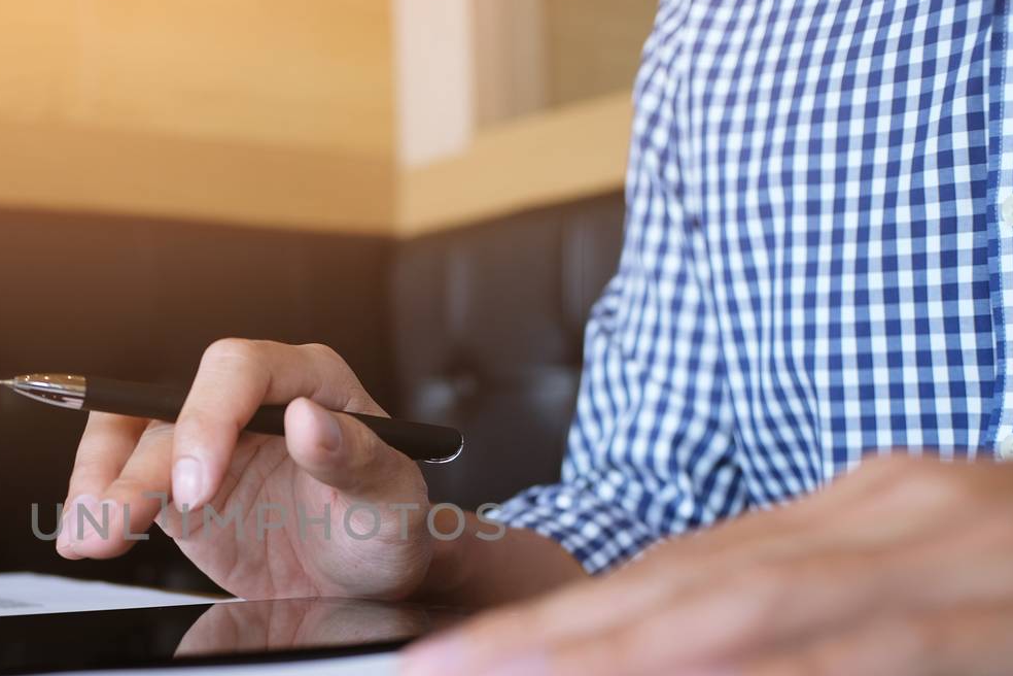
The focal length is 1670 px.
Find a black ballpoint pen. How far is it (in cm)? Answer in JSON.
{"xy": [260, 423], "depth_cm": 53.6}
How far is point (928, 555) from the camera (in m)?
0.34
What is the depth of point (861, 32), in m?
0.70
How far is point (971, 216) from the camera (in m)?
0.66
